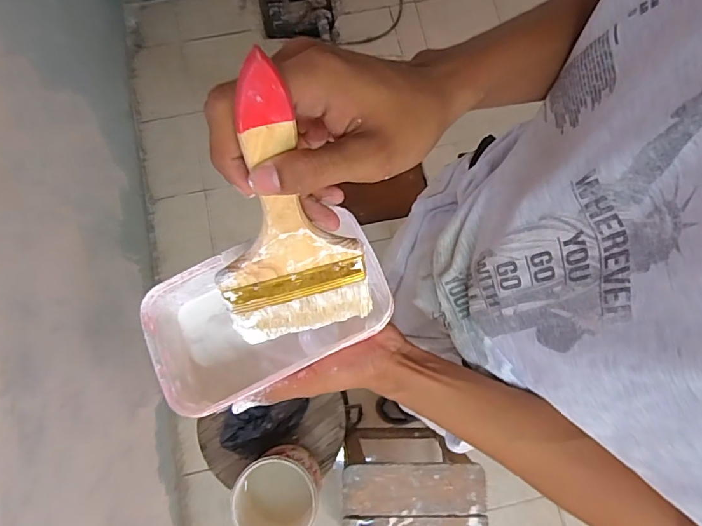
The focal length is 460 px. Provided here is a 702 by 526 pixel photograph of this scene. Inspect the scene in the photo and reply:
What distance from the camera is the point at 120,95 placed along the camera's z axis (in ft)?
5.164

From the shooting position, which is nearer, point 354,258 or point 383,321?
point 354,258

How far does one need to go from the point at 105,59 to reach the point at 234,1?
540mm

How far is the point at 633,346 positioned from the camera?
9.16 inches

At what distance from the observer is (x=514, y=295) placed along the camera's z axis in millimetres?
336

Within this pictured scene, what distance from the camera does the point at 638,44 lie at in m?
0.250

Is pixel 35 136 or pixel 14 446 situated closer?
pixel 14 446

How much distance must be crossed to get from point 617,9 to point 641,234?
13.7 centimetres

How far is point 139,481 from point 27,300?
23.64 inches

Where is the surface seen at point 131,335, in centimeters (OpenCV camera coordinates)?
(-60.3, 20.1, 127.5)

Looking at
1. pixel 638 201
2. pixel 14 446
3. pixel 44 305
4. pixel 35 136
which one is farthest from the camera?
pixel 35 136

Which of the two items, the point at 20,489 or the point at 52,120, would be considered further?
the point at 52,120

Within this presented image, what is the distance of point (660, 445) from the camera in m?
0.239

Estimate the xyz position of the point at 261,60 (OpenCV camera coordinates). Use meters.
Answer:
(-0.037, -0.083, 0.188)

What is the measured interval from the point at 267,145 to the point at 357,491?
900mm

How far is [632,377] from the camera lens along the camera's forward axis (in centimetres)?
23.4

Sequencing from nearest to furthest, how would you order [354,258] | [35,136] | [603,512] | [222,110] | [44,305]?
[222,110] < [354,258] < [603,512] < [44,305] < [35,136]

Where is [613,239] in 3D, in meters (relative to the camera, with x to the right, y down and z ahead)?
(0.150, -0.013, 0.258)

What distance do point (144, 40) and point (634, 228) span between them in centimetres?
197.0

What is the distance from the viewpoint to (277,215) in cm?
24.9

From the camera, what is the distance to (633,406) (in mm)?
242

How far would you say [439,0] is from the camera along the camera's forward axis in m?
1.782

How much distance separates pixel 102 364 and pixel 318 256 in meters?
1.073
